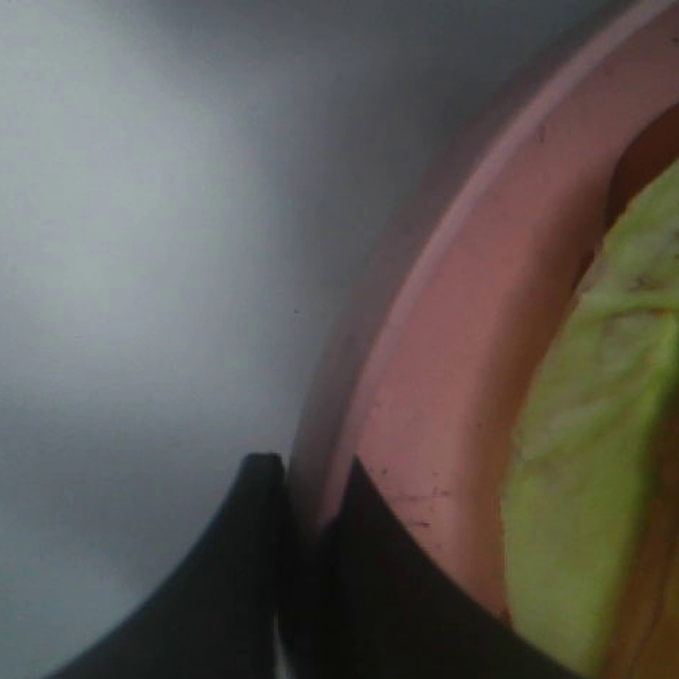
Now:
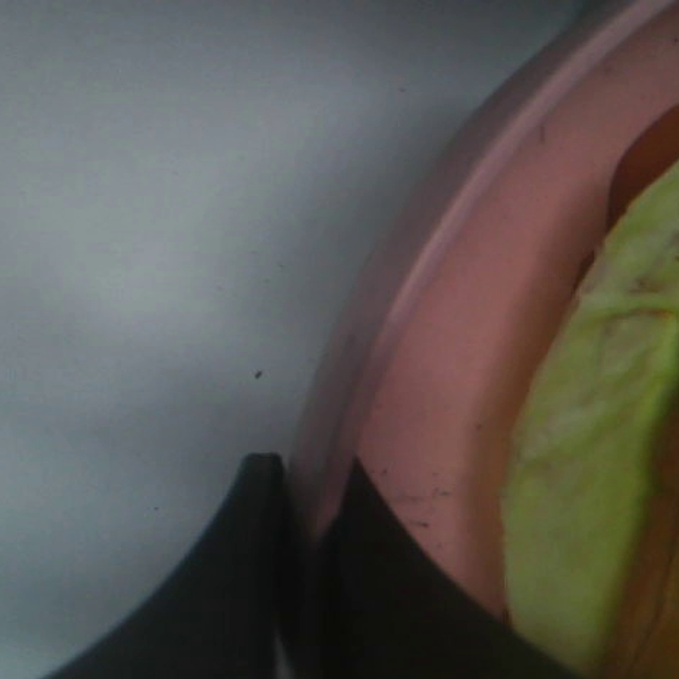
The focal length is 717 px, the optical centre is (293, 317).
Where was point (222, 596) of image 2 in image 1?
on the gripper
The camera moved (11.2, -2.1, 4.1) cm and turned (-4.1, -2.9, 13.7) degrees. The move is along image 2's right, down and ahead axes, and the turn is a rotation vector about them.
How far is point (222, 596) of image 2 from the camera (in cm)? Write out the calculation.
Same point in image 1: it moves with the camera, so can't triangulate
Depth by eye ≈ 7.6 cm
